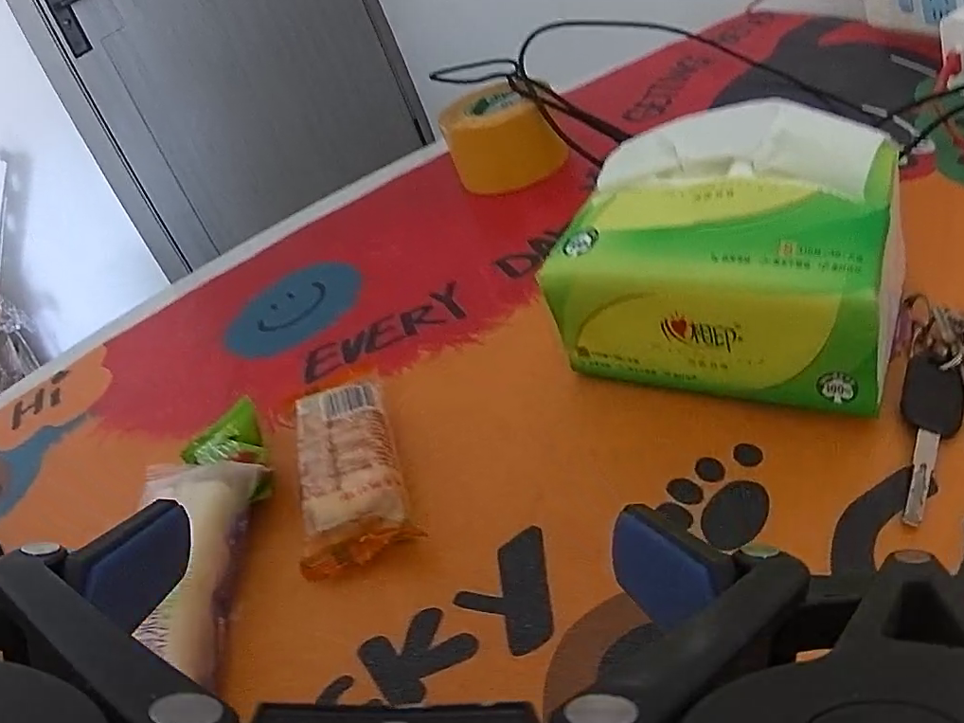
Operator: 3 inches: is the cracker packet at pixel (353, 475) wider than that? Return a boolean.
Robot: False
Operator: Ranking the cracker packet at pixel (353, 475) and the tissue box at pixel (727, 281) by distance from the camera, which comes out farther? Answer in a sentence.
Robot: Of the cracker packet at pixel (353, 475) and the tissue box at pixel (727, 281), the more distant from the viewpoint is the cracker packet.
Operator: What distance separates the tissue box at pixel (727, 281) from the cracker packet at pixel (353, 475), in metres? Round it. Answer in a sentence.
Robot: The vector from the tissue box at pixel (727, 281) to the cracker packet at pixel (353, 475) has a length of 0.15 metres.
